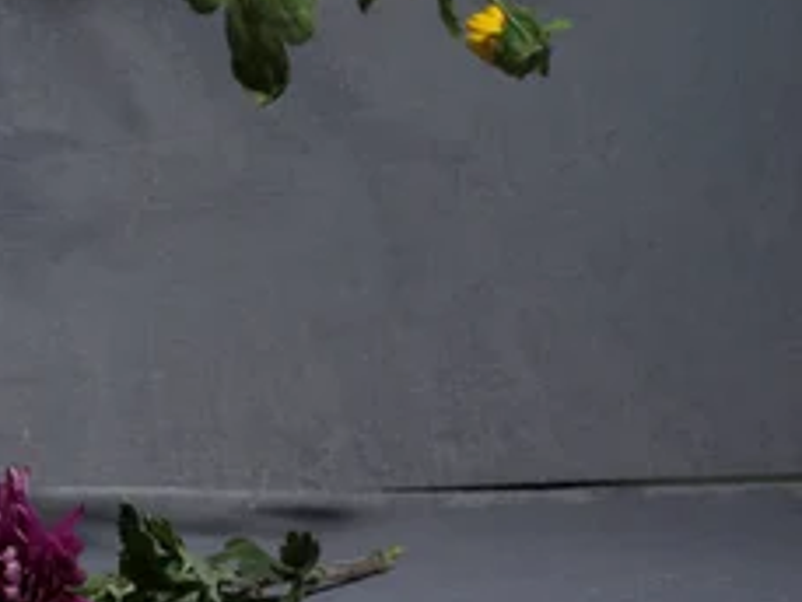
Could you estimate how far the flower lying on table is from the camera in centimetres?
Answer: 97.3
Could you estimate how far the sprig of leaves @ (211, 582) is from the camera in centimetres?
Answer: 101.6
